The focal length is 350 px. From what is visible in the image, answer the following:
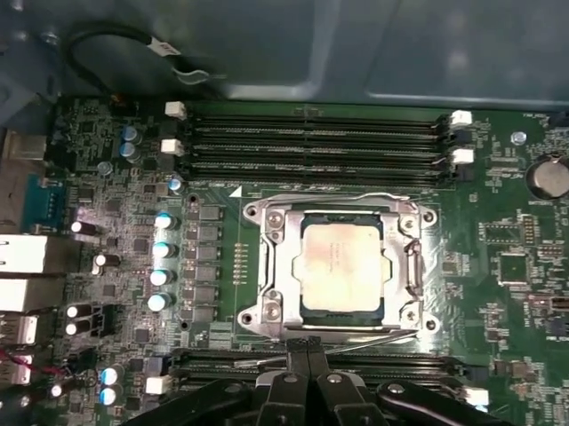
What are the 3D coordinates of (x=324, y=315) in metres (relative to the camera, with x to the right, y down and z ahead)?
(0.021, 0.050, 0.179)

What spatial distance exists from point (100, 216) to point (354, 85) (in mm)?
150

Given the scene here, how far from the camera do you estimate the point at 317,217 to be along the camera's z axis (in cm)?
18.3

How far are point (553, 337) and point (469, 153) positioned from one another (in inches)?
4.14

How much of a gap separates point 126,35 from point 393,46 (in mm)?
112

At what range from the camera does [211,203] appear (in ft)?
0.619

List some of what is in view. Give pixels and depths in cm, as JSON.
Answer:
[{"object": "green motherboard", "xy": [498, 265], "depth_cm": 18.5}]

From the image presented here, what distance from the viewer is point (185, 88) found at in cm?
18.9

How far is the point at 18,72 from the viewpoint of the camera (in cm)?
13.7

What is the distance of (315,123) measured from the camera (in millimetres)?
191

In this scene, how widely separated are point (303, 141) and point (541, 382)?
173 millimetres

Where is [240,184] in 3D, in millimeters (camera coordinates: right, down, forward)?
(-23, -18, 191)

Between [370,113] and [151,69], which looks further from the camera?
[370,113]

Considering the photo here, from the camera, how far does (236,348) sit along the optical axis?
0.584 ft

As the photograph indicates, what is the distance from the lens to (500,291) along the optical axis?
0.183 metres

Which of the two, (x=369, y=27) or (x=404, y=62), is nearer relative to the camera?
(x=369, y=27)

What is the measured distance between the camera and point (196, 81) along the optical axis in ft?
0.592

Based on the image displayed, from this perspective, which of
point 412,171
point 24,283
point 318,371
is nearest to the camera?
point 318,371
